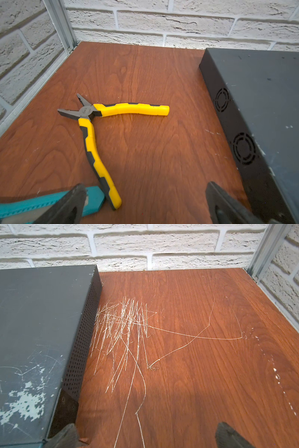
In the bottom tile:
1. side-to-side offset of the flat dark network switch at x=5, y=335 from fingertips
19.1 centimeters left, approximately.
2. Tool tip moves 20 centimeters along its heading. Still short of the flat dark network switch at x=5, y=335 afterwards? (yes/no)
No.
